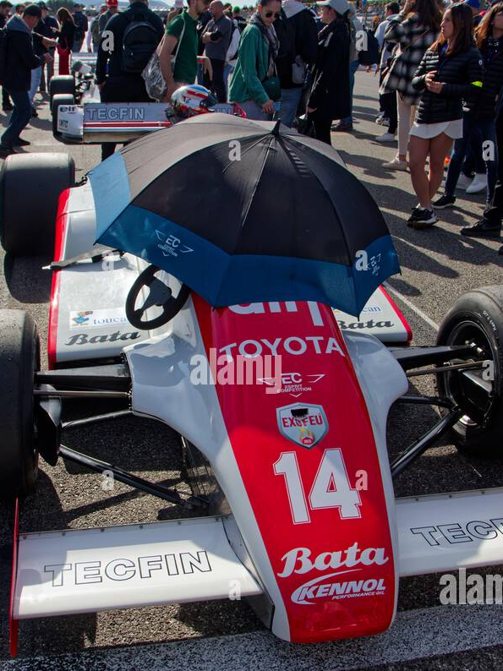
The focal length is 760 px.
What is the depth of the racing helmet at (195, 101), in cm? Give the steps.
Endpoints: (169, 114), (216, 100)
Physical size: about 30.5 cm
Apparent size = sqrt((216 - 169)^2 + (114 - 100)^2) = 49 px
Distance from the camera = focal length * physical size / apparent size = 760 * 30.5 / 49 = 473.1 cm
